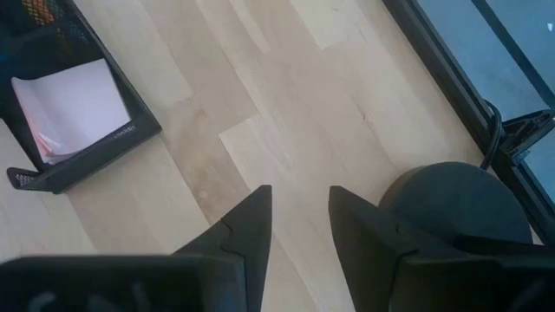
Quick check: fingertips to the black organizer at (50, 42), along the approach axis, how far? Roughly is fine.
159 mm
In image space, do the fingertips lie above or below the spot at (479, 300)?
above
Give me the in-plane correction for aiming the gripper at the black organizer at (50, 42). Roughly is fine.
left by 202 mm and up by 62 mm
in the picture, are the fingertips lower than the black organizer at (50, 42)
yes
